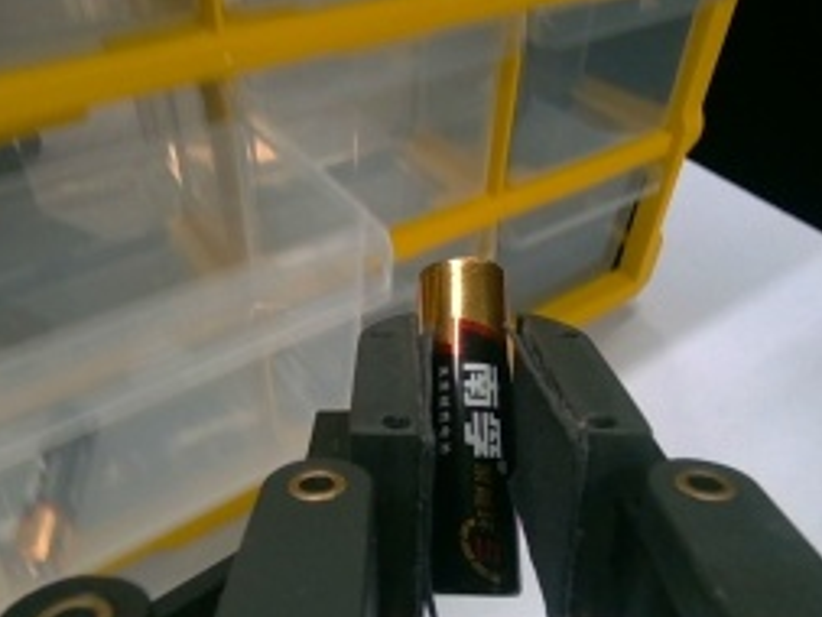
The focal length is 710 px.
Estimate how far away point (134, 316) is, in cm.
13.8
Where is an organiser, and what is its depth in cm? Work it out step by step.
Pixel: (40, 284)
Edges: (38, 139), (137, 546)
Span in the image = sqrt((137 - 38)**2 + (546 - 139)**2) = 419 px
Real span ~ 11.6 cm
Distance = focal length * real span / span in the image = 710 * 11.6 / 419 = 19.7 cm
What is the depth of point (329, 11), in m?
0.217
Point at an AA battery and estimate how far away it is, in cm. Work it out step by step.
Pixel: (462, 310)
Edges: (461, 260), (475, 591)
Span in the image = sqrt((475 - 461)**2 + (591 - 260)**2) = 331 px
Real span ~ 4.3 cm
Distance = focal length * real span / span in the image = 710 * 4.3 / 331 = 9.2 cm
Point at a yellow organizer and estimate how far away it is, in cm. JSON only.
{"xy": [596, 11], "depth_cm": 27.8}
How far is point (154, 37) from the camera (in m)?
0.195
